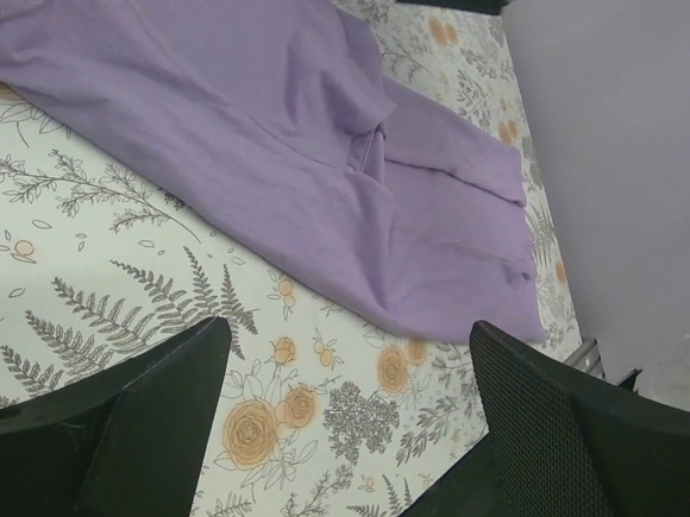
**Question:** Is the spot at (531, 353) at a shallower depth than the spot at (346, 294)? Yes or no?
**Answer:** Yes.

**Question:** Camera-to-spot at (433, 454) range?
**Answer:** Approx. 409mm.

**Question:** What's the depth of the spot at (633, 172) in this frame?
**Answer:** Approx. 706mm.

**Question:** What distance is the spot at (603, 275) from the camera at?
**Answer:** Approx. 754mm.

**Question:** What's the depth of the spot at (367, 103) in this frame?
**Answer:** Approx. 389mm.

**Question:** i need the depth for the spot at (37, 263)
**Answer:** Approx. 221mm.

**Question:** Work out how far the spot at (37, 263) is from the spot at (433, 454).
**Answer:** Approx. 340mm.

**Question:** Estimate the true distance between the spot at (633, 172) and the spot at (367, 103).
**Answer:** Approx. 529mm.

